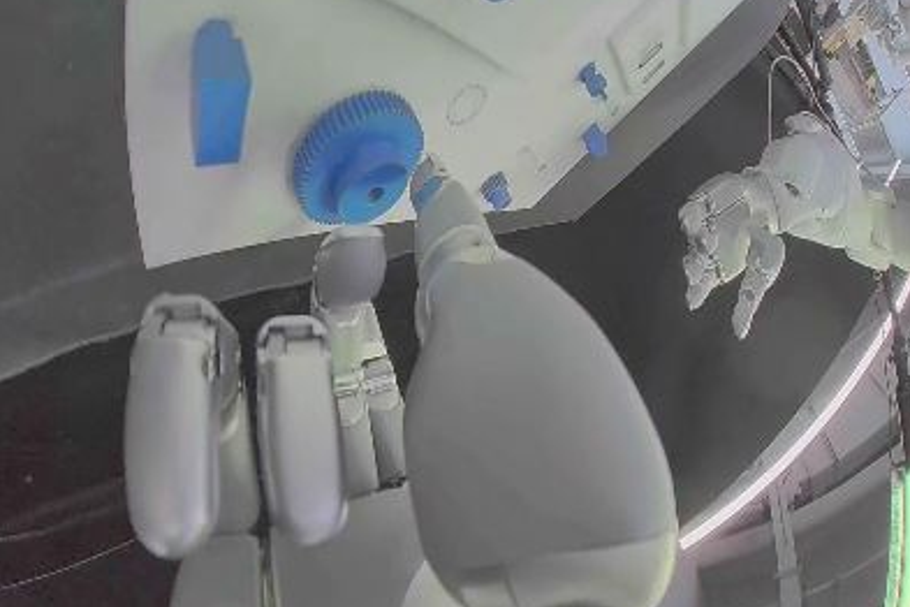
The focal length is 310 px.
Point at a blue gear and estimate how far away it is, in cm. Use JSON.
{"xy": [360, 156], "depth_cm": 11.3}
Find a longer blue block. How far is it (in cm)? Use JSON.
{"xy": [221, 70], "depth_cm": 5.1}
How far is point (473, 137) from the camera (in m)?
0.177
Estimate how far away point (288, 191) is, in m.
0.127
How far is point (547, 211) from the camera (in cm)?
47.1
